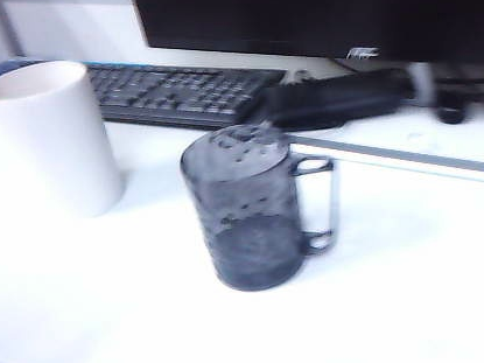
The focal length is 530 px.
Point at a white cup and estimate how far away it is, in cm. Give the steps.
Pixel: (43, 107)
Edges: (28, 67), (77, 215)
Size in the image = √((77 − 28)² + (215 − 67)²) = 156 px
Actual size ≈ 13.5 cm
Distance from the camera = focal length × actual size ÷ size in the image = 530 × 13.5 ÷ 156 = 45.9 cm
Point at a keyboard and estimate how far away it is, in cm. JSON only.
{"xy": [165, 96], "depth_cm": 67.9}
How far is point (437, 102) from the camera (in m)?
0.576
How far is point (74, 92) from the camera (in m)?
0.431
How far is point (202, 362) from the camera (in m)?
0.346
